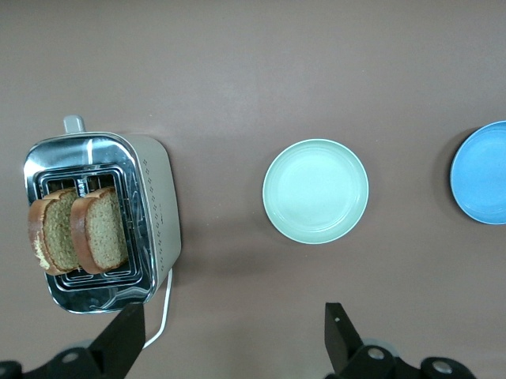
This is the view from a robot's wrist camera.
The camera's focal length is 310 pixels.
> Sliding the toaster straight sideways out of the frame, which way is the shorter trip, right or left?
left
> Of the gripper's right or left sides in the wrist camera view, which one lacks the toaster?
right
